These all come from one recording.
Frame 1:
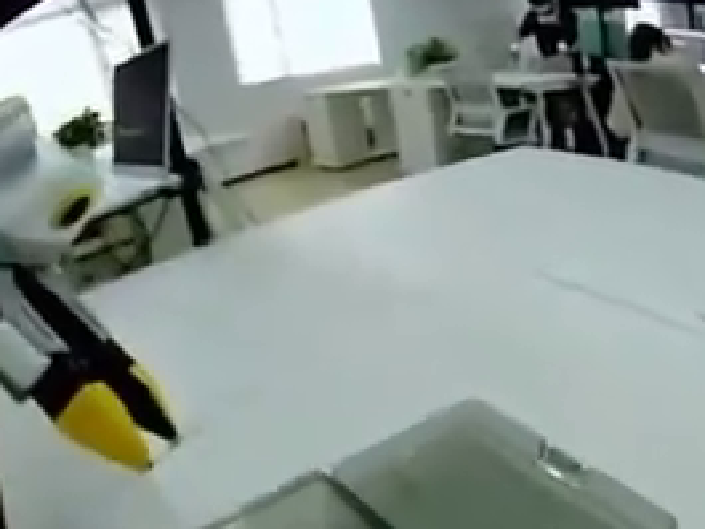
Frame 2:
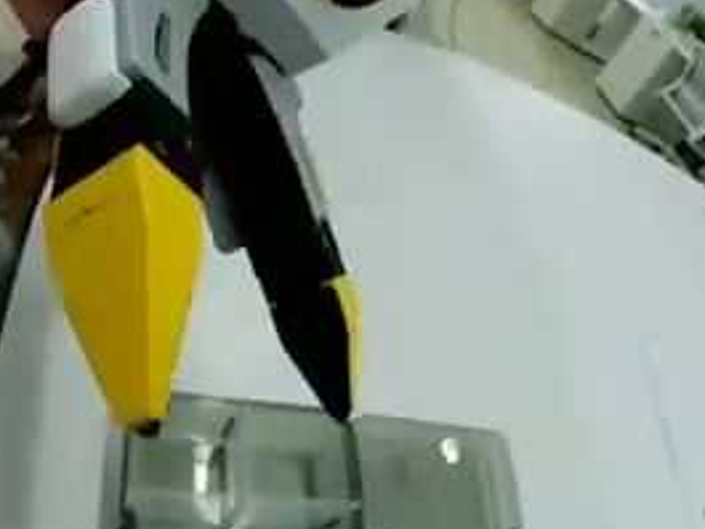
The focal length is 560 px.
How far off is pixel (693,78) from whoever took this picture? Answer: 3.01 m
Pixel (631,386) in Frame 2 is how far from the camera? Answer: 0.49 m
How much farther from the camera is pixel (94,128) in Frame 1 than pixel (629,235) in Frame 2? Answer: 2.41 m
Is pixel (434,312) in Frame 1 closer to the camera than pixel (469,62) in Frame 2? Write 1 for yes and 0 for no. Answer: 1
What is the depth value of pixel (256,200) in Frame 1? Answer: 4.41 m
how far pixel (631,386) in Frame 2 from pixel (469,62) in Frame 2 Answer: 0.55 m
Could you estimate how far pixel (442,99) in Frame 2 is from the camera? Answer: 0.70 m
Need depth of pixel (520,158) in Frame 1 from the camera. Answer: 1.19 m
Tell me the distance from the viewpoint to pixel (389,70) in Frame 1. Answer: 5.70 m
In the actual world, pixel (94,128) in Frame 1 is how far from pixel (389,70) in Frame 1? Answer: 3.45 m
